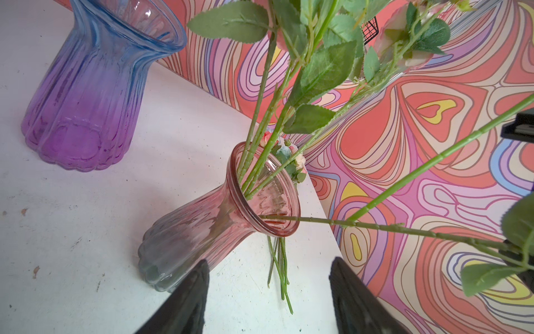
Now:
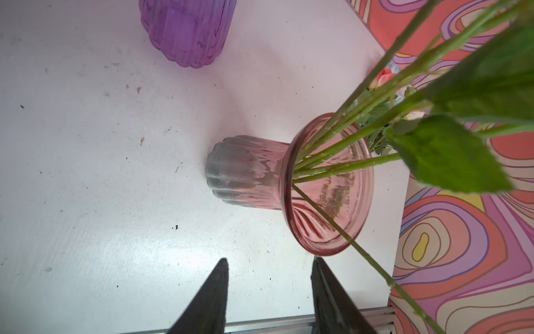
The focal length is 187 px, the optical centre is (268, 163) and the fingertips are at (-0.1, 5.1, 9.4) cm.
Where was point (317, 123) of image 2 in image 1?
[237, 151]
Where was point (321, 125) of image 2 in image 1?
[241, 152]
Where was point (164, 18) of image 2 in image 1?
[60, 135]
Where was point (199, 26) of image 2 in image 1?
[102, 135]
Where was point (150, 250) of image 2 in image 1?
out of view
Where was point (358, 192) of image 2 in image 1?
[286, 192]
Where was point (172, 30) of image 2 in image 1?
[70, 144]
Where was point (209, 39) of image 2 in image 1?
[115, 141]
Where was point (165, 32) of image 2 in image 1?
[63, 146]
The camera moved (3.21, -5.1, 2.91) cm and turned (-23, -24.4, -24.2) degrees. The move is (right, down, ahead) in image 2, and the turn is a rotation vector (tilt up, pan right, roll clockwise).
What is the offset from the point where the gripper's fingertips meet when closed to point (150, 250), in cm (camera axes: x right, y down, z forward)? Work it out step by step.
In image 1: out of view, so can't triangulate
Depth by eye ≈ 26.2 cm
Right of the camera ≈ -16.7 cm
Down from the camera ≈ 11.4 cm
From the fingertips = (right, down, depth) - fingertips = (-16.7, 11.4, 26.2) - (-0.1, 5.1, 9.4) = (-16.6, 6.3, 16.8) cm
Between the fingers? no
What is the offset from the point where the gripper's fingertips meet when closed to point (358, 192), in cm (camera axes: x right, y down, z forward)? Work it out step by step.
In image 1: (286, 192)
Lens distortion: small
Without the rotation = (286, 192) rotated by (23, 24.4, 24.2) degrees = (375, 140)
Parallax in y = 140 - 192 = -52 px
Pixels from centre = 140 - 163 = -23 px
Depth = (focal length * move down - pixels from centre * move ahead) / parallax = (187 * (-5.1) - (-23) * 2.91) / (-52) = (-953.7 - (-66.93)) / (-52) = -886.77 / (-52) = 17.1 cm
Right of the camera ≈ 8.2 cm
Down from the camera ≈ 2.5 cm
From the fingertips = (right, down, depth) - fingertips = (8.2, 2.5, 17.1) - (-0.1, 5.1, 9.4) = (8.3, -2.6, 7.7) cm
Between the fingers? no
